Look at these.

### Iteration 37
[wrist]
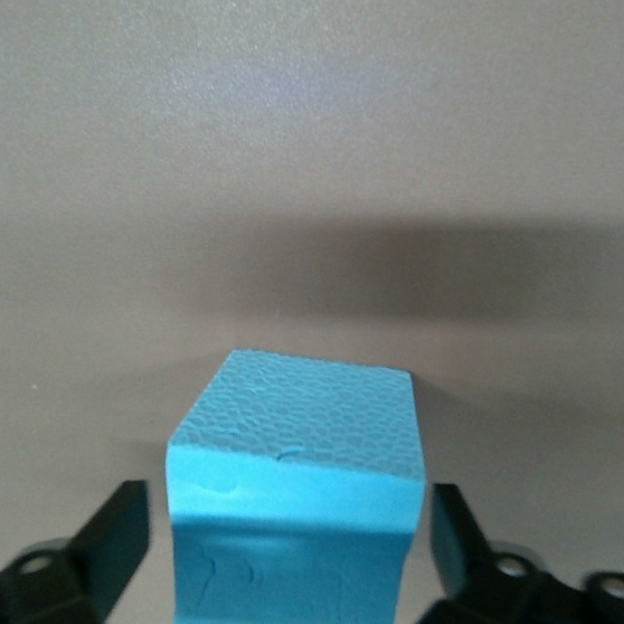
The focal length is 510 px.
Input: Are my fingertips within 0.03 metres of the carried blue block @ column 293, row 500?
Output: nope

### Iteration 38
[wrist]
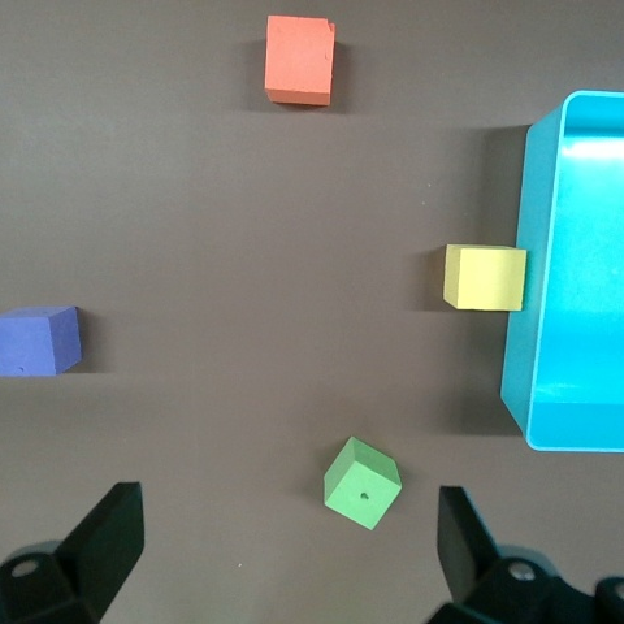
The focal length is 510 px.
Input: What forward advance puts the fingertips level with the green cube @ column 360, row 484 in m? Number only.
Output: 0.350
